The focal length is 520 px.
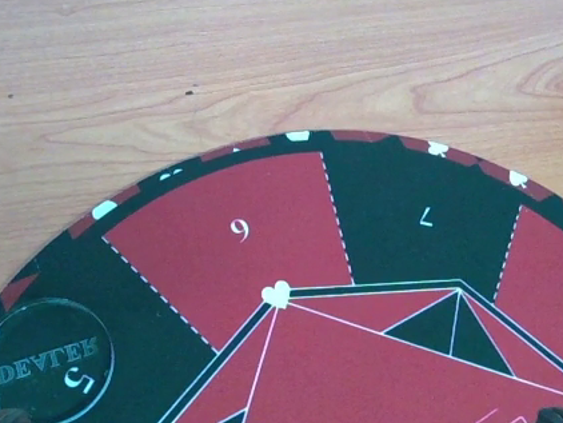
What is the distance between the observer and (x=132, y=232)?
11.14 inches

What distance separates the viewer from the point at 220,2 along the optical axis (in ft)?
1.227

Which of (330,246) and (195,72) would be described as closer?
(330,246)

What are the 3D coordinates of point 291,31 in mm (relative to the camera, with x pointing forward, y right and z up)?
(376, 7, 126)

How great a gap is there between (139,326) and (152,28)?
200 millimetres

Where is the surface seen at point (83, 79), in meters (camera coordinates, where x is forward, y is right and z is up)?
(0.322, -0.121, 0.080)

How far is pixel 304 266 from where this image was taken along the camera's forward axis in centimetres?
29.6

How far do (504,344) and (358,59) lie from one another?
0.214 m

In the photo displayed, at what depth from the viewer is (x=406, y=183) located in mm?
337

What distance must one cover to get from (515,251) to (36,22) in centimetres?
33.6

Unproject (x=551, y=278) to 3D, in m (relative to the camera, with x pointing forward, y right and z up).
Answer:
(0.329, 0.171, -0.042)

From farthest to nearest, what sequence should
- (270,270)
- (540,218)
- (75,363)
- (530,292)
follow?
1. (540,218)
2. (530,292)
3. (270,270)
4. (75,363)

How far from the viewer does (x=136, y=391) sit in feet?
0.811

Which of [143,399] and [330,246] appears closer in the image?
[143,399]

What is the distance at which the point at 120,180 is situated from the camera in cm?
29.8

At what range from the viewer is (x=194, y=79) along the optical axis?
34.0 centimetres

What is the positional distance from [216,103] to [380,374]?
0.191 metres

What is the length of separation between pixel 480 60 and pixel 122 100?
26.6cm

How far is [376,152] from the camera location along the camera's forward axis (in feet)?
1.126

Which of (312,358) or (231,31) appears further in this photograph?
(231,31)

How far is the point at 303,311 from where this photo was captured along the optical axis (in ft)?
0.932

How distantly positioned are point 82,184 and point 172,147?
5.7 cm

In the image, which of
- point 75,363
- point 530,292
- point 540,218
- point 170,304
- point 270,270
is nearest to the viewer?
point 75,363
